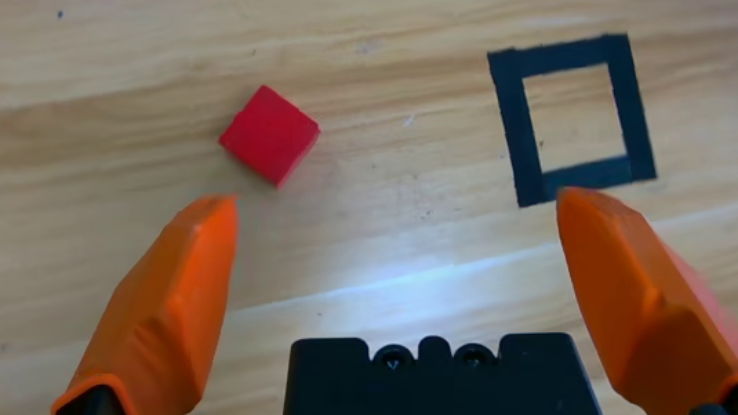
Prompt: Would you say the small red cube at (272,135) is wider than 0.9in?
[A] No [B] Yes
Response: B

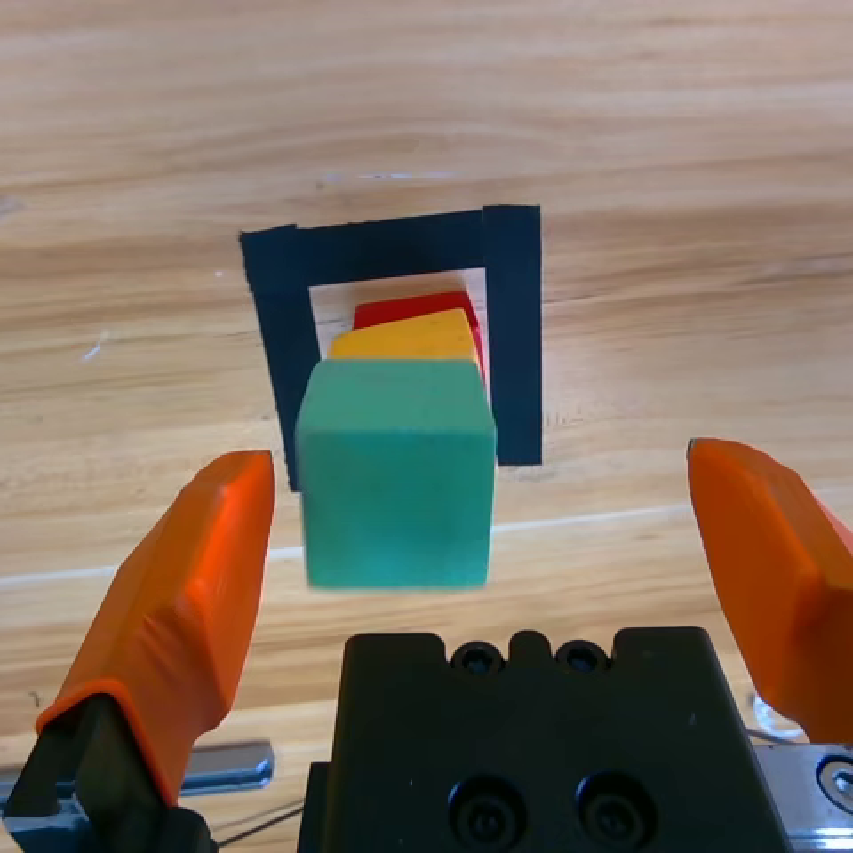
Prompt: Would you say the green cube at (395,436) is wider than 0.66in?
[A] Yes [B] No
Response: A

